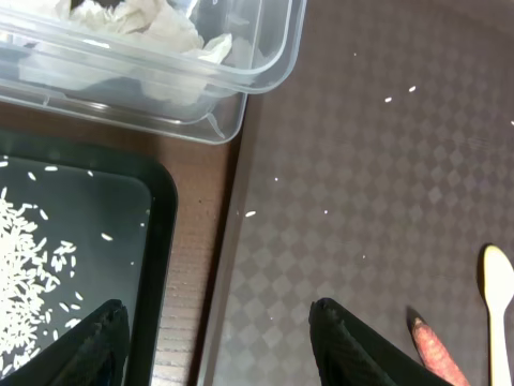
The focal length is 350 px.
1. Is the brown tray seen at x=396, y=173 positioned less than 7 inches from the arm's fingertips? (yes/no)
No
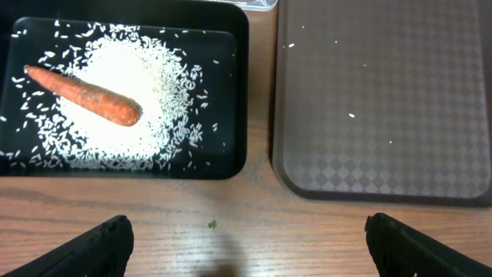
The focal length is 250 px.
2. Is the shallow black rectangular tray seen at x=219, y=18 positioned less than 6.8 inches from the arm's fingertips? (yes/no)
No
